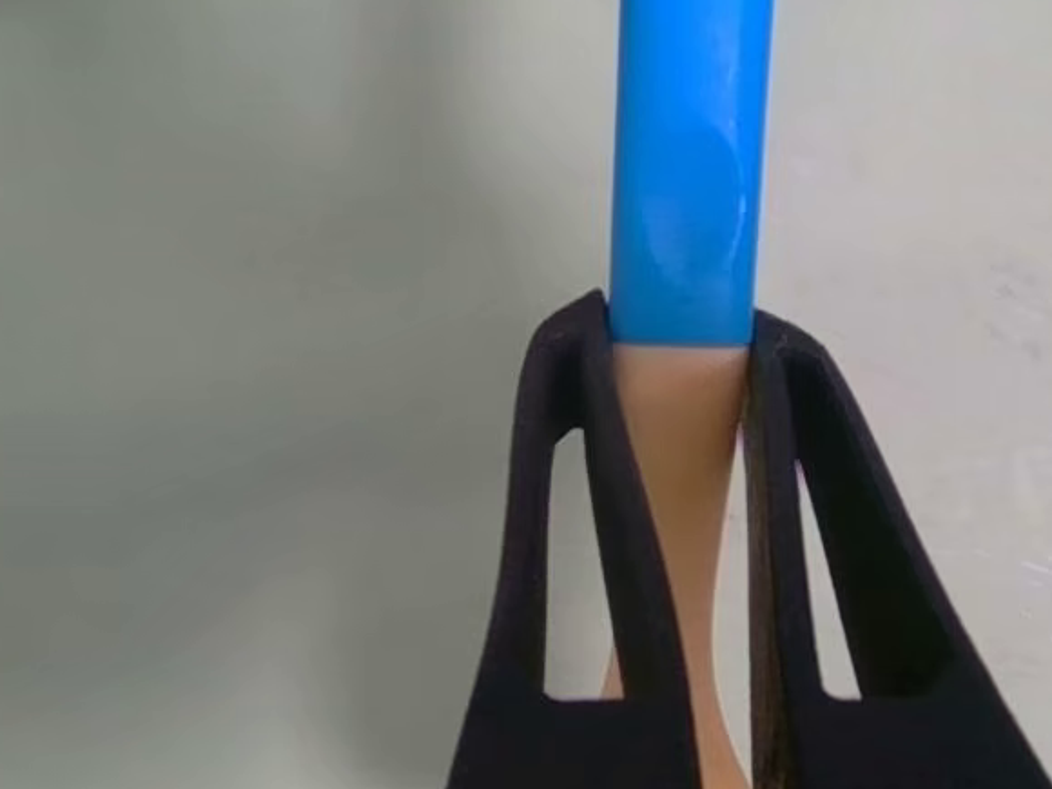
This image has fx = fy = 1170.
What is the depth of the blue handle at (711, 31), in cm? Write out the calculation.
Physical span ≈ 1.6 cm
Opposite edges: (618, 27), (770, 34)
Apparent span = sqrt((770 - 618)^2 + (34 - 27)^2) = 152 px
Depth = focal length * physical span / apparent span = 1170 * 1.6 / 152 = 12.3 cm
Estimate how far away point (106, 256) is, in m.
0.19
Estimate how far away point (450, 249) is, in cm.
18.7
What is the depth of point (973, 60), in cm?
18.3
